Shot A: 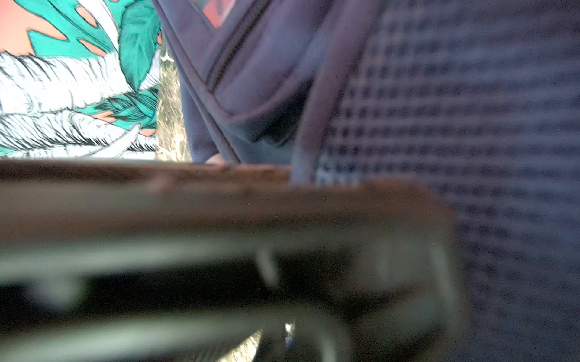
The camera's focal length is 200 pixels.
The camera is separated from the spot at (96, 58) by 378mm.
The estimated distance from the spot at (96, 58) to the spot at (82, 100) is 78mm.
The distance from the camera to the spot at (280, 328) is 68mm.
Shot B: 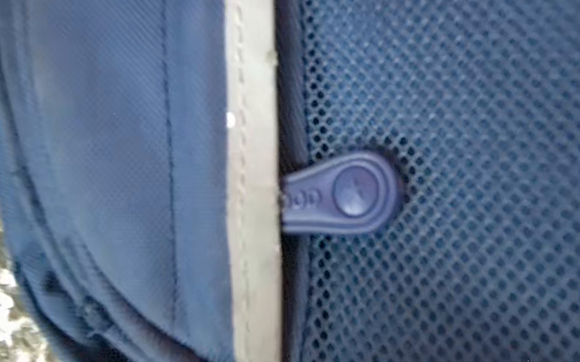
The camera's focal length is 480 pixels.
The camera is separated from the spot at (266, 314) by 86mm.
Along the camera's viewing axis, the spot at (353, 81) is 80mm out.
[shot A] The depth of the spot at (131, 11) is 378mm.
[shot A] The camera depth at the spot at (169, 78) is 369mm.
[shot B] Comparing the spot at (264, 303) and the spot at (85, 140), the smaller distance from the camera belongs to the spot at (264, 303).
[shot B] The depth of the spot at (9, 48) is 124mm.
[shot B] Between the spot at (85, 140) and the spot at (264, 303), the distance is 53mm.
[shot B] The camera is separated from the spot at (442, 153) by 74mm.
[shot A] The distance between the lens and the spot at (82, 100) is 392mm.
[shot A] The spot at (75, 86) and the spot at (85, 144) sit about 108mm from each other.
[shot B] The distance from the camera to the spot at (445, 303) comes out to 74mm.
